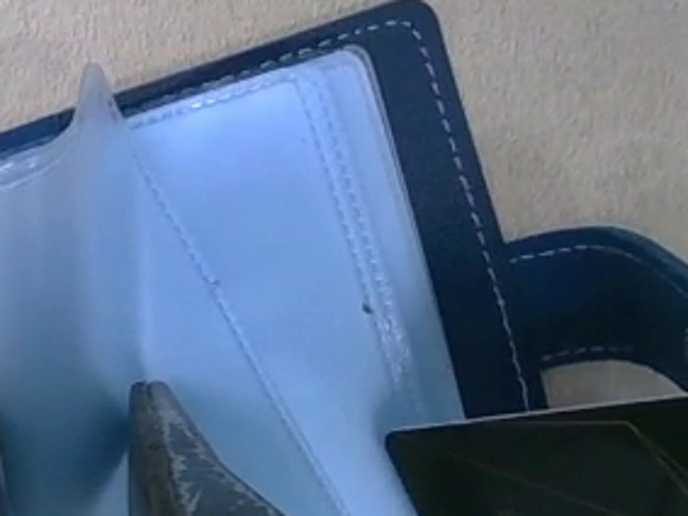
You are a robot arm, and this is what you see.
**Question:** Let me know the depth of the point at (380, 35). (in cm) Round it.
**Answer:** 16 cm

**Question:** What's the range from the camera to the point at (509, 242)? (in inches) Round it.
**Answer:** 7 in

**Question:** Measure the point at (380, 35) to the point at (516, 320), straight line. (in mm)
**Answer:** 48 mm

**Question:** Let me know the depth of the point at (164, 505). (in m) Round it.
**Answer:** 0.10 m

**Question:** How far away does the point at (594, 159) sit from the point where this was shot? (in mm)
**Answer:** 173 mm

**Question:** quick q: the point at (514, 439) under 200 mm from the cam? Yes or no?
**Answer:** yes

